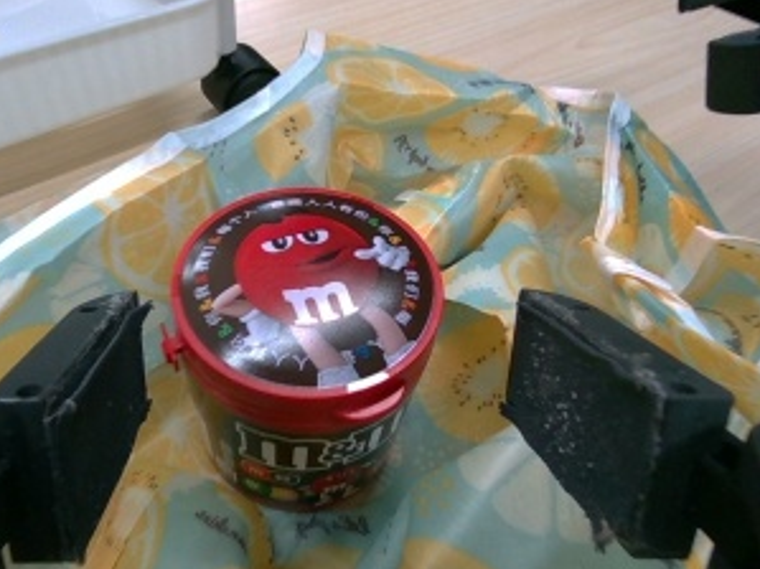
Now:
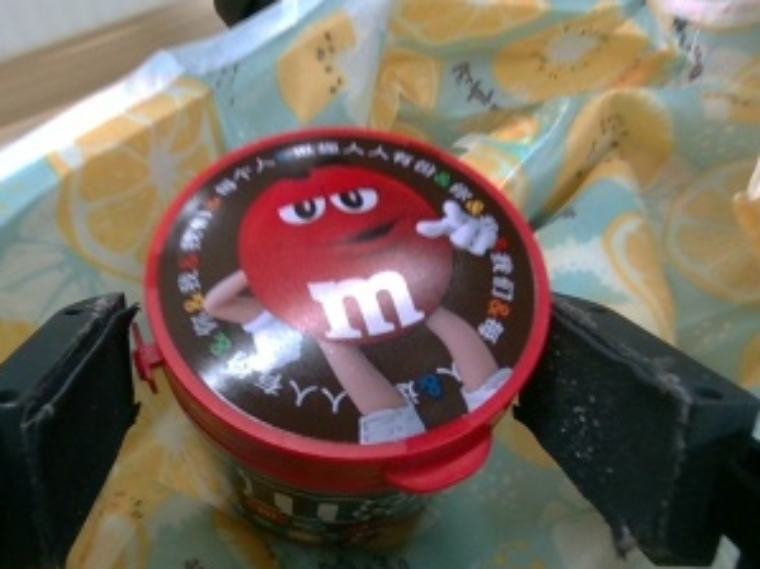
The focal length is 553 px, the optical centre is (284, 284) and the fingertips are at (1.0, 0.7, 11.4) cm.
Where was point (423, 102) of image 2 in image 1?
[371, 166]
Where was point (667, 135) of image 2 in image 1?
[554, 189]
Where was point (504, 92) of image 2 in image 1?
[436, 157]
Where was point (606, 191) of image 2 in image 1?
[507, 231]
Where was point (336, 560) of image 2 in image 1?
[310, 519]
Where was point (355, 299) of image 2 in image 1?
[314, 299]
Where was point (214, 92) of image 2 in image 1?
[209, 161]
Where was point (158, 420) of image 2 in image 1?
[166, 418]
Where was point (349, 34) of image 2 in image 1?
[307, 117]
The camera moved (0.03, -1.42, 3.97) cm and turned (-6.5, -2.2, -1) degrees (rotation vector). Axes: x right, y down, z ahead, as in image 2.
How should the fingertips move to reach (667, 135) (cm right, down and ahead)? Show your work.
In image 1: (554, 189)
Lens distortion: small
Corrected for the turn = (554, 189) rotated by (6.5, 2.2, 1) degrees = (591, 125)
Shift in x = 591 - 667 = -76 px
Pixels from centre = 591 - 284 = 307 px
Depth = (focal length · move right - pixels from centre · move ahead) / shift = (553 · 0.03 - 307 · 3.97) / (-76) = (16.59 - 1218.79) / (-76) = -1202.2 / (-76) = 15.8 cm
Right of the camera ≈ 11.1 cm
Down from the camera ≈ -4.3 cm
Offset = (right, down, depth) - fingertips = (11.1, -4.3, 15.8) - (1.0, 0.7, 11.4) = (10.1, -5.0, 4.4) cm
Would the fingertips close on that exact spot? no
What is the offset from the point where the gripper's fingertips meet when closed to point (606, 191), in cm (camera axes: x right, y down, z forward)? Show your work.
In image 1: (507, 231)
Lens distortion: small
Corrected for the turn = (507, 231) rotated by (6.5, 2.2, 1) degrees = (538, 170)
Shift in x = 538 - 606 = -68 px
Pixels from centre = 538 - 284 = 254 px
Depth = (focal length · move right - pixels from centre · move ahead) / shift = (553 · 0.03 - 254 · 3.97) / (-68) = (16.59 - 1008.38) / (-68) = -991.79 / (-68) = 14.6 cm
Right of the camera = (x - centre x) · depth / focal length = (606 - 284) · 14.6 / 553 = 8.5 cm
Down from the camera = (y - centre y) · depth / focal length = (191 - 284) · 14.6 / 553 = -2.5 cm
Offset = (right, down, depth) - fingertips = (8.5, -2.5, 14.6) - (1.0, 0.7, 11.4) = (7.5, -3.2, 3.2) cm
Would the fingertips close on that exact spot? no
